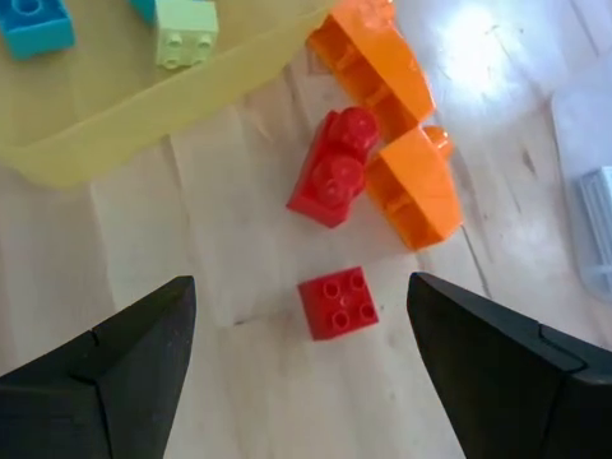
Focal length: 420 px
[request] To shrink the gap between the blue four-stud brick near x=35, y=23 and the small red square plastic brick near x=338, y=301, which way in the picture should the blue four-stud brick near x=35, y=23 be slid, left or right?
[reply] Right.
[request] Which vertical line of a 3x3 composition grid lies closer to the blue four-stud brick near x=35, y=23: left or right?
[reply] Left.
